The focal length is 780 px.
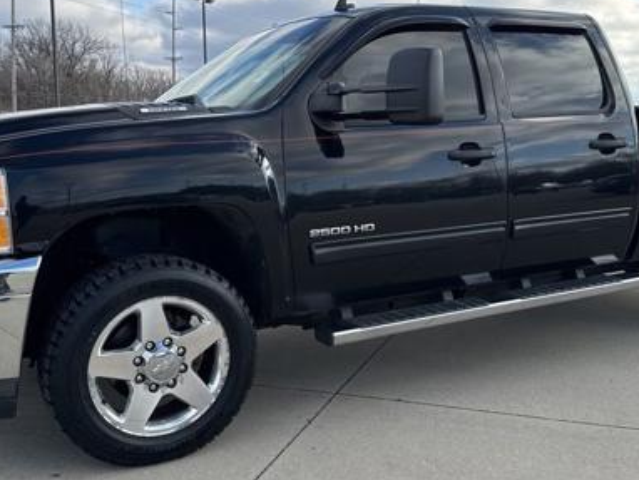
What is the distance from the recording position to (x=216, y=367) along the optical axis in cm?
341

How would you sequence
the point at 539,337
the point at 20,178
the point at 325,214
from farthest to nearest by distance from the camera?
the point at 539,337 → the point at 325,214 → the point at 20,178

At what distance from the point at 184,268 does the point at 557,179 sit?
2127mm

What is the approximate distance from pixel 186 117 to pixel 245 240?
1.91ft

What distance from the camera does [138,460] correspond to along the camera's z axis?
327 centimetres

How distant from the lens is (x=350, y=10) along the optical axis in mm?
3983

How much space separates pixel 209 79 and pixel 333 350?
1864 millimetres

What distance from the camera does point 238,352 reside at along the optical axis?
3395mm

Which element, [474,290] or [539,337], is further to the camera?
[539,337]

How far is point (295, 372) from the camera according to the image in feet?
15.1

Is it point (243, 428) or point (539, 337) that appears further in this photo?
point (539, 337)

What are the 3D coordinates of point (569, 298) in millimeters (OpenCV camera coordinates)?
(1413, 331, 4337)

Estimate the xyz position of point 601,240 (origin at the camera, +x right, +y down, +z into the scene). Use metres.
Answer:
(1.65, 0.00, 4.49)

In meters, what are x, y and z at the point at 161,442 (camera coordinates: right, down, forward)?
(-0.66, 0.85, 3.30)

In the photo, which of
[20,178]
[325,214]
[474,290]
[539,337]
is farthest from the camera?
[539,337]

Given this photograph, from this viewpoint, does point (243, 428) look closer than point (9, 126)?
No

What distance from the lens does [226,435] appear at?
3672 millimetres

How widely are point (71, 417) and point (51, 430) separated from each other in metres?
0.80

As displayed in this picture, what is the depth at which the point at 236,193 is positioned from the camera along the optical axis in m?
3.35

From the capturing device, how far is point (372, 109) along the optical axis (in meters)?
3.59

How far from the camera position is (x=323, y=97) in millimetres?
3533

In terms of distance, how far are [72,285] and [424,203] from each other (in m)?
1.67

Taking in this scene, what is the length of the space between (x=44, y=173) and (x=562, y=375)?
2.97 metres
